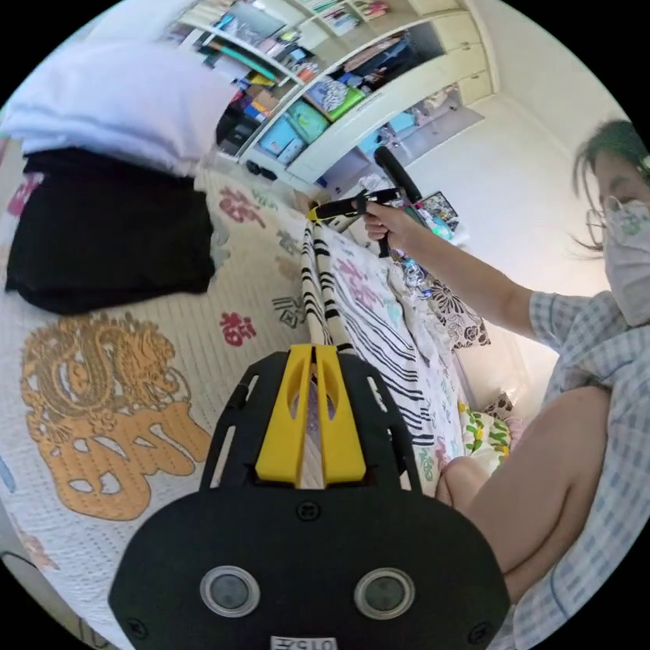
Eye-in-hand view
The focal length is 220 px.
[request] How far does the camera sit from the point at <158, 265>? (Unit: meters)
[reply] 0.21
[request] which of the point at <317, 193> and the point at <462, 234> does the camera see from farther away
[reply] point at <317, 193>
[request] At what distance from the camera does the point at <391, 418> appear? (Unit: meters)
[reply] 0.08
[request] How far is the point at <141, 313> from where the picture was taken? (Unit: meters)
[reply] 0.19
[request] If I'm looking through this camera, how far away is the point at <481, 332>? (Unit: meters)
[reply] 1.57
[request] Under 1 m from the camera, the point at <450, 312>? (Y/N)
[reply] N
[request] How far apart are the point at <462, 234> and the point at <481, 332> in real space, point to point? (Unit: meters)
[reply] 0.97
